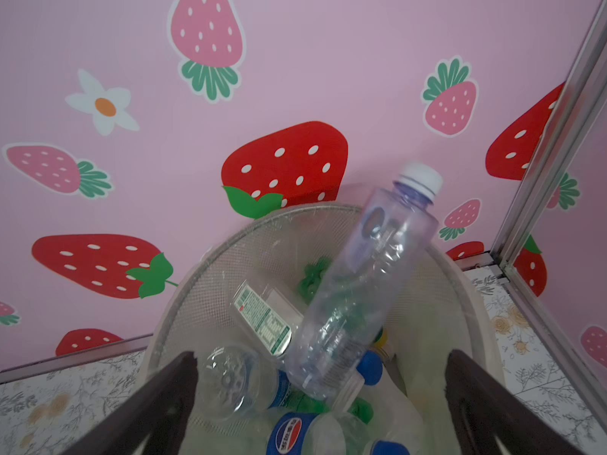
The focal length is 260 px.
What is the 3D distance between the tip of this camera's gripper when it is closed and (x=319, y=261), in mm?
244

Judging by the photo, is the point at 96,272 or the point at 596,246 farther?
the point at 96,272

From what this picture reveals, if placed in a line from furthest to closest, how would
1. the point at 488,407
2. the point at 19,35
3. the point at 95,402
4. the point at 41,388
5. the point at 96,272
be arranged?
the point at 41,388, the point at 95,402, the point at 96,272, the point at 19,35, the point at 488,407

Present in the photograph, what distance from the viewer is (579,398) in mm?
338

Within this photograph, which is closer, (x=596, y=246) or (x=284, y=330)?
(x=284, y=330)

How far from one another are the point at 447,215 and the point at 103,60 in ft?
1.664

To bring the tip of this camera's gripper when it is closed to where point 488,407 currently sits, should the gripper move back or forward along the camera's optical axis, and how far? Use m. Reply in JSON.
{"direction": "back", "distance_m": 0.026}

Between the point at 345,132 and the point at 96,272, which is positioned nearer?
the point at 345,132

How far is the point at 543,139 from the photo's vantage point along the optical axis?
349 millimetres

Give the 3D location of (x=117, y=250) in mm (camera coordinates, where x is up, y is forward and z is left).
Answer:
(-34, 432, 296)

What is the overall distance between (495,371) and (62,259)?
58.0cm

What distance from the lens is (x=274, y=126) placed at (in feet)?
1.030

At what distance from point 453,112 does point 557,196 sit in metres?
0.237

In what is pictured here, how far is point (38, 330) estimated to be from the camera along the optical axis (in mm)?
554

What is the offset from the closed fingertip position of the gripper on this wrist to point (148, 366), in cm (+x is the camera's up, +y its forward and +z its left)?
(-5.5, 12.0, 13.1)

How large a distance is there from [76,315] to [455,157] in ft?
2.423

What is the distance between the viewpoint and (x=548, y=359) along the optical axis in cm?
37.5

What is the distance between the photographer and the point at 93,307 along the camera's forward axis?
0.525 metres

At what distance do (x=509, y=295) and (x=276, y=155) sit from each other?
18.76 inches

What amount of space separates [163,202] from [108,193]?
0.066m

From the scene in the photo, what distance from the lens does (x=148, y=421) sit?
74 millimetres

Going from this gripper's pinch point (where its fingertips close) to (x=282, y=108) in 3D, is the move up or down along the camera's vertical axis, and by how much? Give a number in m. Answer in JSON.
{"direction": "up", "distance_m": 0.180}

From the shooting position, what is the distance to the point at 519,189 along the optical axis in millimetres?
416

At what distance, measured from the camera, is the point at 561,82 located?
0.302m

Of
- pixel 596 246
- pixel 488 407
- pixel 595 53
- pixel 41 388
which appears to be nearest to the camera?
pixel 488 407

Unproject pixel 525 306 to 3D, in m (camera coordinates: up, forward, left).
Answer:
(-0.135, 0.441, -0.409)

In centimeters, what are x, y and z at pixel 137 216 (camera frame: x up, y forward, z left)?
(1.5, 39.1, 24.0)
